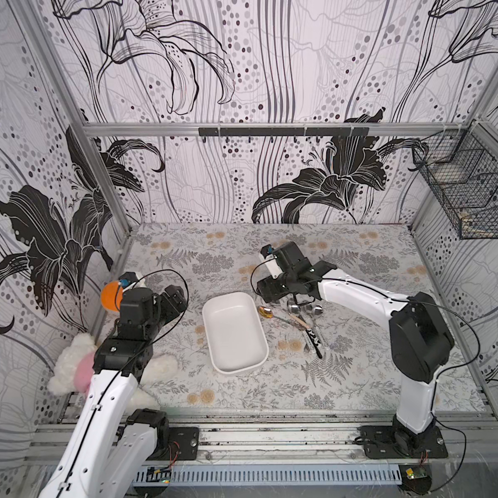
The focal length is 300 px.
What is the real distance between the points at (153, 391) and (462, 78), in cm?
122.6
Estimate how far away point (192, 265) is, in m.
1.12
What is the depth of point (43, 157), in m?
0.79
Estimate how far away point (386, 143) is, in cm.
100.9
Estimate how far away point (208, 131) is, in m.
0.93
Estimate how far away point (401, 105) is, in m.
0.91
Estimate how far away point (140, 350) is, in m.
0.53
